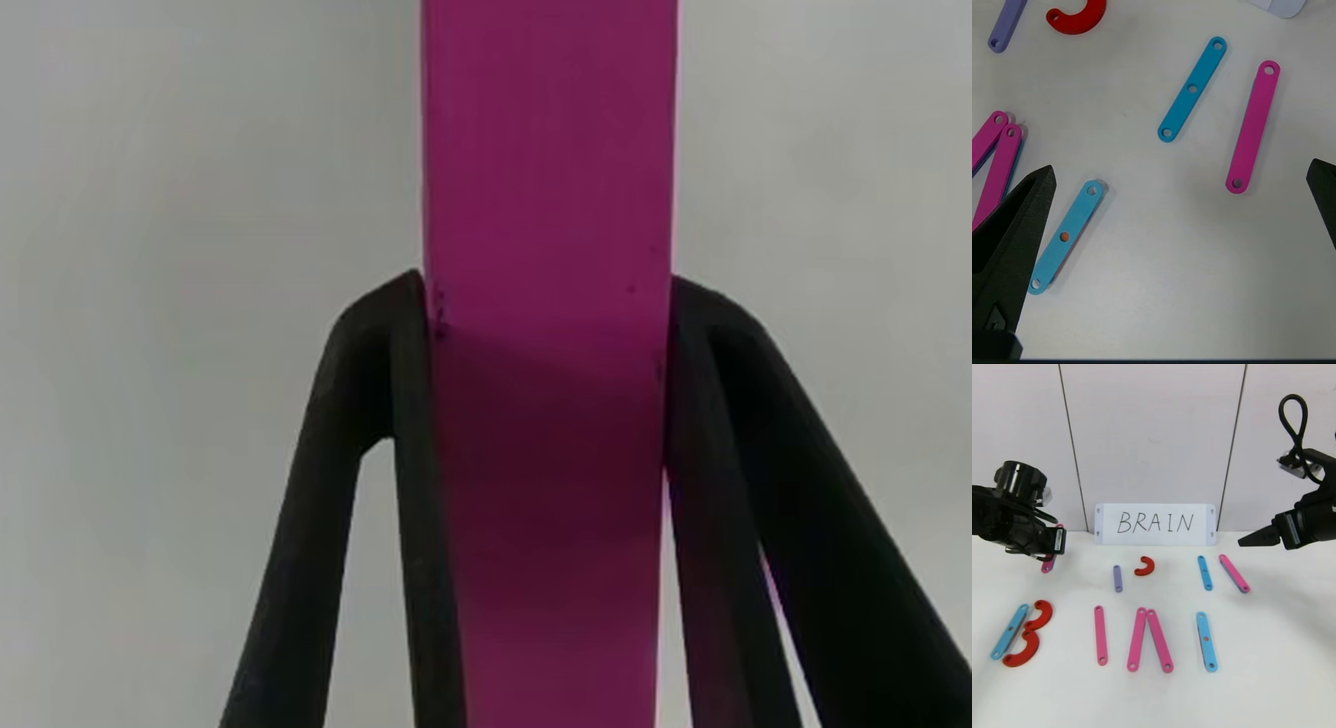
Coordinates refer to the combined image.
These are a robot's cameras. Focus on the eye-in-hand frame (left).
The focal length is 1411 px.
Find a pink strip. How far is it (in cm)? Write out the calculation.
Position in the image: (550, 3)
Edge pixels: (428, 310), (667, 310)
Size in pixels = 667 - 428 = 239 px
Real size ≈ 2.0 cm
Distance from the camera = focal length × real size / size in pixels = 1411 × 2.0 / 239 = 11.8 cm
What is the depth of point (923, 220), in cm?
22.1
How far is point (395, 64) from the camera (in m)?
0.222
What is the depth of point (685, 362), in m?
0.118
